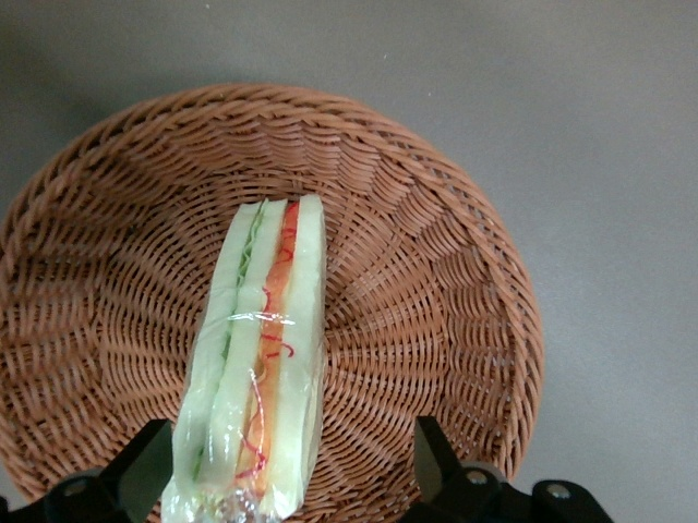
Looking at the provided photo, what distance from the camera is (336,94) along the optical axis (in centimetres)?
24.6

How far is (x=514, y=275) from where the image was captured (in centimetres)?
20.6

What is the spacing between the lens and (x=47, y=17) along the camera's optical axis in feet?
0.782

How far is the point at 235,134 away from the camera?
0.211 m

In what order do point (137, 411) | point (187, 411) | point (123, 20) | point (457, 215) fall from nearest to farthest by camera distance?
1. point (187, 411)
2. point (457, 215)
3. point (123, 20)
4. point (137, 411)

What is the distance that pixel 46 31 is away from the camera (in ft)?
0.785

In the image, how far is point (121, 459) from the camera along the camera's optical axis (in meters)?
0.115

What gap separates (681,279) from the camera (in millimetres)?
265

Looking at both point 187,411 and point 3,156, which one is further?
point 3,156

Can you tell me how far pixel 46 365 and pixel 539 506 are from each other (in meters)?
0.259

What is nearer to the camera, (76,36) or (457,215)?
(457,215)

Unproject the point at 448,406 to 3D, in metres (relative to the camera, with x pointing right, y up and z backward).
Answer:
(0.059, -0.086, -0.259)

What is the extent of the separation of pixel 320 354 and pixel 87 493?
0.114 m

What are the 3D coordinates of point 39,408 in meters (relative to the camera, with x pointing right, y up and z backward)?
(-0.175, -0.079, -0.236)

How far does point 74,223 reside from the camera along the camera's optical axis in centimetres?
22.0

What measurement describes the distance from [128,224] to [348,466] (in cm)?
20.0

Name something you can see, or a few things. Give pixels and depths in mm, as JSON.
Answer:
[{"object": "basket", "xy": [436, 272], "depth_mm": 249}, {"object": "sandwich", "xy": [261, 349], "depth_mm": 172}]

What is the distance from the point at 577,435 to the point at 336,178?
23.2 centimetres
